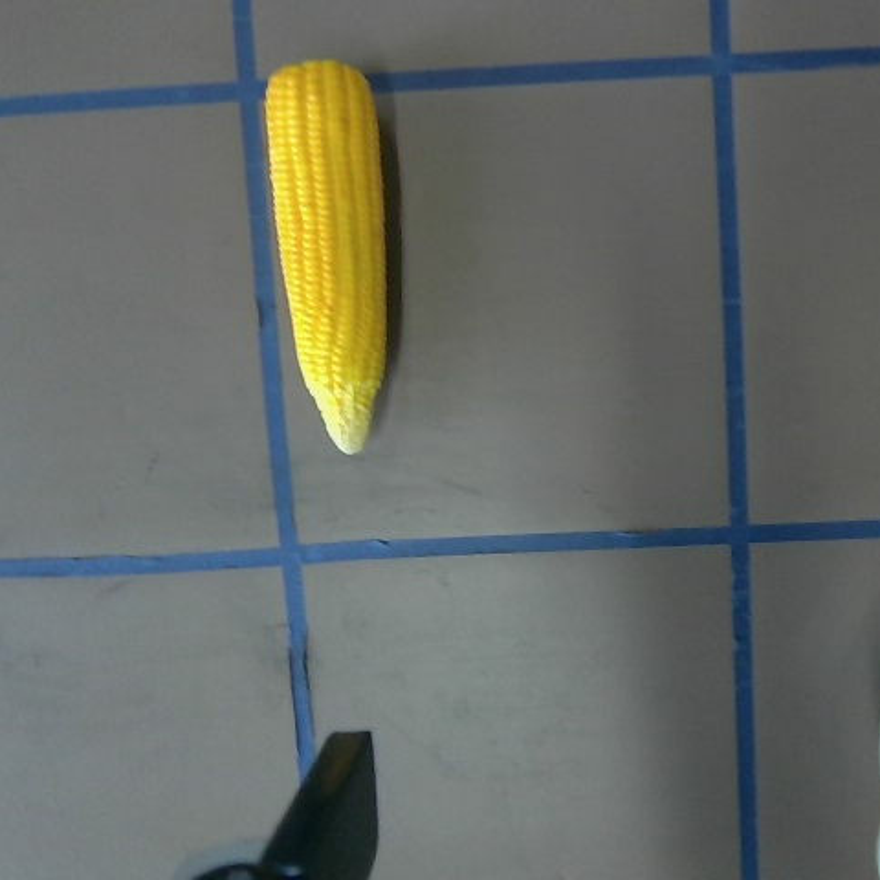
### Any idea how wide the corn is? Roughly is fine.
0.05 m.

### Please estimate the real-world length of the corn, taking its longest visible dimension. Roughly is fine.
0.18 m.

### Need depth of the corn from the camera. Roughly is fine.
0.39 m.

